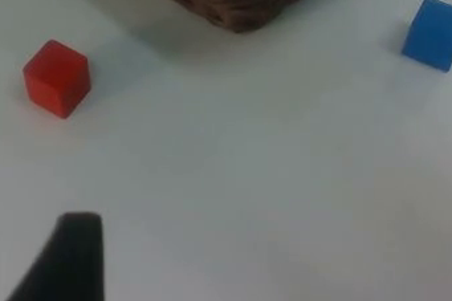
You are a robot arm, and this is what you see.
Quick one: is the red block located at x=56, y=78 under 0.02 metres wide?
No
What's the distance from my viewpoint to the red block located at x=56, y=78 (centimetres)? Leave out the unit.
46.2
